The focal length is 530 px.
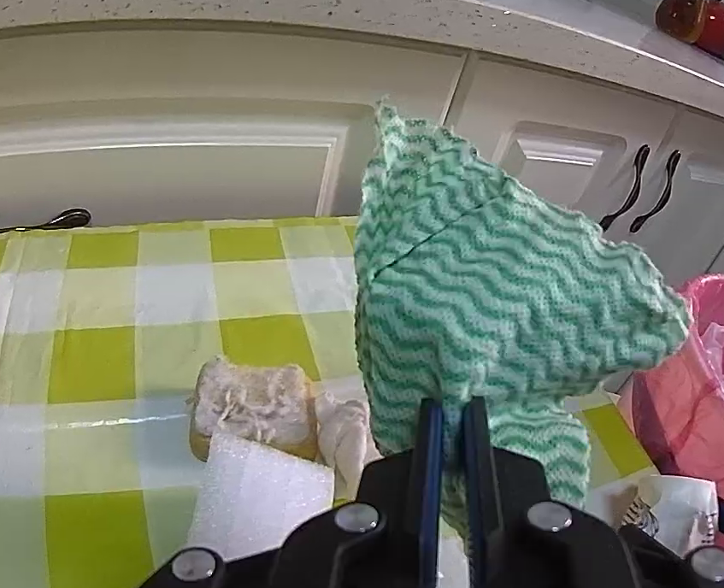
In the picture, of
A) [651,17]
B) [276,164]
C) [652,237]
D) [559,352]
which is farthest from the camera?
[651,17]

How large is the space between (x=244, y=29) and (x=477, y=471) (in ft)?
1.116

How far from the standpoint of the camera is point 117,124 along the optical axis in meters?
0.359

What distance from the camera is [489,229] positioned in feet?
0.450

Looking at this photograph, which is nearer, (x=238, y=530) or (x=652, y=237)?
(x=238, y=530)

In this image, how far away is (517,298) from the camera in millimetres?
128

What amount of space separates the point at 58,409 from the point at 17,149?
0.212 meters

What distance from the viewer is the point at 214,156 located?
40.4 centimetres

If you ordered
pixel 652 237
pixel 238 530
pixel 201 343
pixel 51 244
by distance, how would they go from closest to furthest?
pixel 238 530
pixel 201 343
pixel 51 244
pixel 652 237

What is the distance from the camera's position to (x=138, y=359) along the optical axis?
304 millimetres

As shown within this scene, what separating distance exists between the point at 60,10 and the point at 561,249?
1.068 ft

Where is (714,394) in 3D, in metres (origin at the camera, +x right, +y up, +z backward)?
(0.218, -0.065, -0.273)

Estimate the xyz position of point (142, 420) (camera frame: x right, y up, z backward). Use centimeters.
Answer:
(-12.6, -7.0, -27.4)

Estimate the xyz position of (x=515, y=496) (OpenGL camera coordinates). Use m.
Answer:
(0.026, -0.036, -0.085)

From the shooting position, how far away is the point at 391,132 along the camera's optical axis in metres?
0.154

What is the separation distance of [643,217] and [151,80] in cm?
59.3

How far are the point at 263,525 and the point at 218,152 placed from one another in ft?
1.005

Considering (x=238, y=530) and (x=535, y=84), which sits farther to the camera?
(x=535, y=84)

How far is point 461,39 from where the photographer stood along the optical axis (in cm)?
35.8

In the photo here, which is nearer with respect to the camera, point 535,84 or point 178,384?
point 178,384

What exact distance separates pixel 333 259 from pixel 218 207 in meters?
0.115

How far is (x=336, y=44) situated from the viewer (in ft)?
1.189

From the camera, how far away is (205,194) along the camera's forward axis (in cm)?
42.3
